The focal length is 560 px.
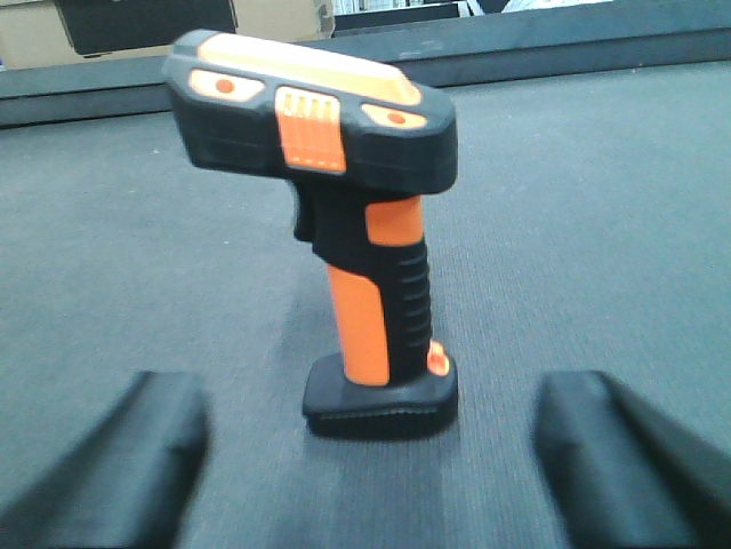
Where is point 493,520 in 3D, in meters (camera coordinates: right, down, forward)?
(0.053, 0.109, 0.234)

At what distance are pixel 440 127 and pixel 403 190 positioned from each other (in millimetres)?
25

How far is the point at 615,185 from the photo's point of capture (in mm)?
469

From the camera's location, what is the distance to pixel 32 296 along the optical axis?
1.395 feet

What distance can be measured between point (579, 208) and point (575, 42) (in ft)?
1.253

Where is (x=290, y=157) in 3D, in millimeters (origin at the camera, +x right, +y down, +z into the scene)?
(-26, -34, 195)

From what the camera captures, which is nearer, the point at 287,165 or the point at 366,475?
the point at 287,165

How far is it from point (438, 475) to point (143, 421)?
19.2 cm

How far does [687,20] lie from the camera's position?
70.4 centimetres

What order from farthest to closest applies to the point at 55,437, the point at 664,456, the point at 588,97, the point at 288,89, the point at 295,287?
the point at 588,97 → the point at 295,287 → the point at 55,437 → the point at 288,89 → the point at 664,456

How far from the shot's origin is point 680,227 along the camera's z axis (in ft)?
1.323

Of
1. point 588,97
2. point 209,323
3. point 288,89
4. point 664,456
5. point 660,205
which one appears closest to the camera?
point 664,456

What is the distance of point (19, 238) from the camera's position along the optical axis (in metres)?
0.516

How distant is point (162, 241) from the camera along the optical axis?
481 millimetres

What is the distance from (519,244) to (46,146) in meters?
0.642

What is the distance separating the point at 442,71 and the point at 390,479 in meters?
0.617

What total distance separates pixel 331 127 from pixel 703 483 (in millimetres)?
149

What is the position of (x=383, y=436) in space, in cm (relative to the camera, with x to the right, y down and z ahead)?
(0.8, 8.7, 27.3)

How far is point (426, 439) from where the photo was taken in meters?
0.273

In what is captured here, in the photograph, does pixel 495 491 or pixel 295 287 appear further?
pixel 295 287

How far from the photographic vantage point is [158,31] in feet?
2.603

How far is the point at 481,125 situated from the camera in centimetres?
63.0

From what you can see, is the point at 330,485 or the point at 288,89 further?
the point at 330,485
